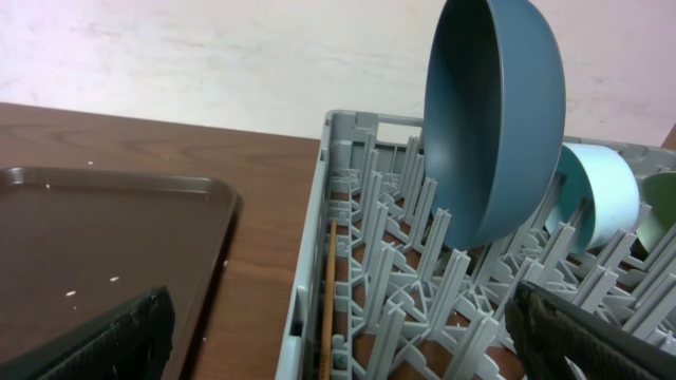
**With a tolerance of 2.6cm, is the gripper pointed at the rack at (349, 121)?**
No

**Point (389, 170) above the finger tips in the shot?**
Yes

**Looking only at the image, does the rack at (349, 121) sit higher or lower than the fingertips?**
Higher

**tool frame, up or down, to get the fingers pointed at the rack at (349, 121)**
Down

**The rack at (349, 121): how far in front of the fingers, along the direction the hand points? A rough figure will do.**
39cm

